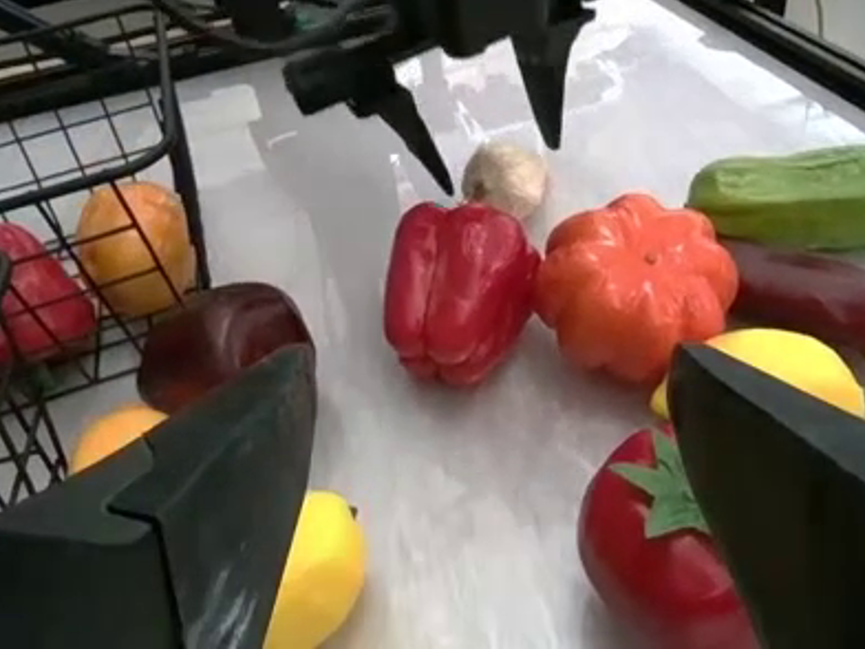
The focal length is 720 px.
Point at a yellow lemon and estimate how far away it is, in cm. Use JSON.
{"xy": [782, 352], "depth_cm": 26.1}
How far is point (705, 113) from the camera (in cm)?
49.7
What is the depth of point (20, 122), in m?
0.667
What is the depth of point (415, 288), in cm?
31.5
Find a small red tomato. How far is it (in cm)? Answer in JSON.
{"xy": [654, 568], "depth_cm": 19.7}
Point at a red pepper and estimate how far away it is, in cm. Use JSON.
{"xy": [457, 299], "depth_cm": 30.6}
